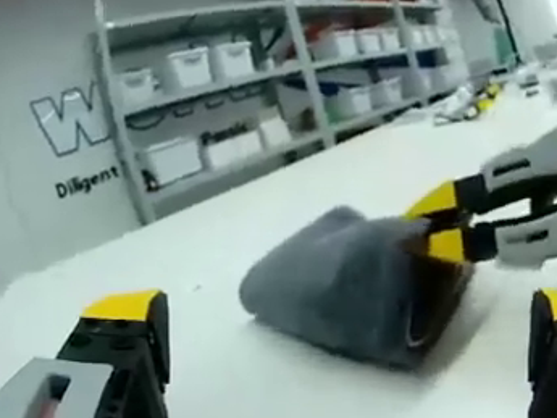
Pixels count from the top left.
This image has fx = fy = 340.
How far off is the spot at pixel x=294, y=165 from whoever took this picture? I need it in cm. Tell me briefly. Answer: Looking through the camera, the spot at pixel x=294, y=165 is about 121.9 cm away.
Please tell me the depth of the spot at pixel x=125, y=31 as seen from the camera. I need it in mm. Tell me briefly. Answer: Looking through the camera, the spot at pixel x=125, y=31 is about 1914 mm away.
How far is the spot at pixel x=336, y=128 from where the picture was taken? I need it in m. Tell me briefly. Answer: The spot at pixel x=336, y=128 sits 2.829 m from the camera.
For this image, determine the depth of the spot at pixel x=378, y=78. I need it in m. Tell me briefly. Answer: The distance from the camera to the spot at pixel x=378, y=78 is 3.780 m.
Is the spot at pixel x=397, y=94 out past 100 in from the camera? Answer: Yes
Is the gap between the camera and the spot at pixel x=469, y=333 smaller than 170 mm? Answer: No
